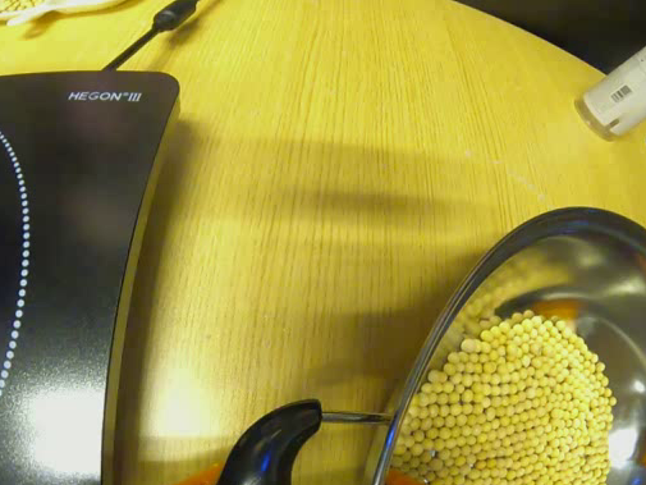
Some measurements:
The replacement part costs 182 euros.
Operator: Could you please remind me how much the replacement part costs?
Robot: The replacement part costs 182 euros.
Operator: Which of the two, point x=502, y=51 or point x=334, y=193, is further from the camera?
Robot: point x=502, y=51
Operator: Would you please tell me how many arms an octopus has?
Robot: An octopus has eight arms.
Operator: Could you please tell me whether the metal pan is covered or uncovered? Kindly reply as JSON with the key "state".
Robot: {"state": "uncovered"}
Operator: From this vantage point, how far off is the wooden table at x=303, y=170? [cm] No need to be exact. Don't use digits.
Robot: twenty-four centimetres
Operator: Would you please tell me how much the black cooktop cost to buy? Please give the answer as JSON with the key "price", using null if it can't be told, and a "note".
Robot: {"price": null, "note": "The purchase price cannot be told from the photo."}
Operator: depth from camera for the steel pot at x=636, y=298
[cm] No need to be exact. Don't use digits.
Robot: twenty centimetres
Operator: The wooden table at x=303, y=170 from point x=319, y=228, distance? [cm] No need to be exact. Don't use digits.
Robot: four centimetres
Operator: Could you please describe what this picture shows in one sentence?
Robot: A shiny metal pan holding many small, round, pale yellow beans sits on a light wooden table near a black cooktop, with a whitish cylindrical object close to the table's edge.
